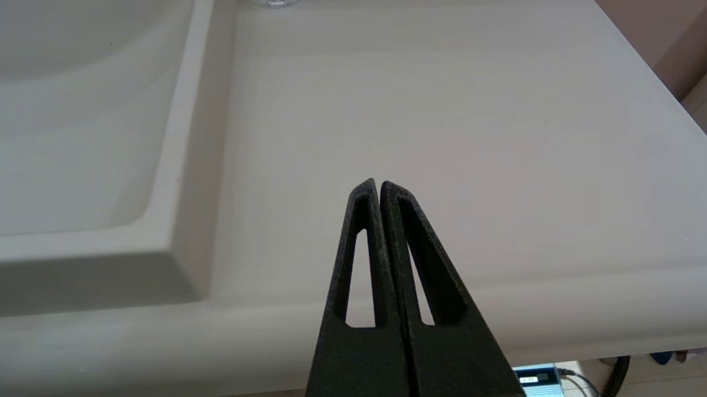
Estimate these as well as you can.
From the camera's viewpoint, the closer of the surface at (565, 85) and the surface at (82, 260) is the surface at (82, 260).
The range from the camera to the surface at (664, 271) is 0.249 metres.
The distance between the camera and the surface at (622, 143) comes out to 0.317 metres.
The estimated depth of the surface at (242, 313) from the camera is 0.229 metres.
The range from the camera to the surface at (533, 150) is 0.313 metres.
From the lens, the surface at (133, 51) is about 0.418 metres away.
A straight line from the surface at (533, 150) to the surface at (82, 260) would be 0.294 metres long.
